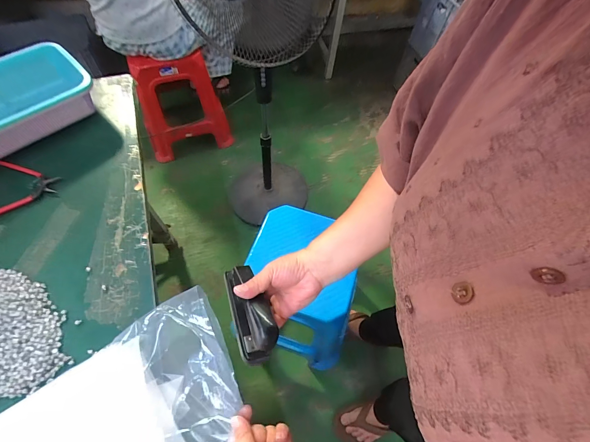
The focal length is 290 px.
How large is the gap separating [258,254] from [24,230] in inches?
18.63

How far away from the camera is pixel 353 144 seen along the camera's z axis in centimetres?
168.7

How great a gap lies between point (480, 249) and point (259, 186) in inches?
51.23

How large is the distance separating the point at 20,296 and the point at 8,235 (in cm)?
13.5

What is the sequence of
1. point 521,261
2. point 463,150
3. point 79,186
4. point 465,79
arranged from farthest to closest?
point 79,186, point 465,79, point 463,150, point 521,261

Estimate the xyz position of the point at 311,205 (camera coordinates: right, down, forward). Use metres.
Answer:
(0.080, -0.075, 1.456)

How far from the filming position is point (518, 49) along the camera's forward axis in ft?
0.556

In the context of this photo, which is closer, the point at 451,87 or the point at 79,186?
the point at 451,87

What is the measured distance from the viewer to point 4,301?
0.430 meters

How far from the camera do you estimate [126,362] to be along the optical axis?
0.387m

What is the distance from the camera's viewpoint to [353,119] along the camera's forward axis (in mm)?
1809

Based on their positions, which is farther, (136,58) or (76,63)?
(136,58)

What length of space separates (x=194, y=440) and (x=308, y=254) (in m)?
0.260

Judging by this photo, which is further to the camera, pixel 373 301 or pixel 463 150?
pixel 373 301

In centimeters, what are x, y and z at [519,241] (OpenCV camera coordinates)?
(11.8, 1.1, 15.5)

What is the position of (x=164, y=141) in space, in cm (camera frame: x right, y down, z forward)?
(-61.6, -37.8, 139.4)

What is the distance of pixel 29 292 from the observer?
452 millimetres

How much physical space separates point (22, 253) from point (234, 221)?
0.891 metres

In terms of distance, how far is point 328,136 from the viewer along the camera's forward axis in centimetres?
168.6

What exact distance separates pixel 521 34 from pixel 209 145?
1506 millimetres

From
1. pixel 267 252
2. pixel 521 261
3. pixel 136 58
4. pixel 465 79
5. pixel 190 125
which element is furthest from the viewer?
pixel 190 125

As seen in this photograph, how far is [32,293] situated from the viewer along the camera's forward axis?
45.3 cm

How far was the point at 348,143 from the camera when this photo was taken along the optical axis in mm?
1689
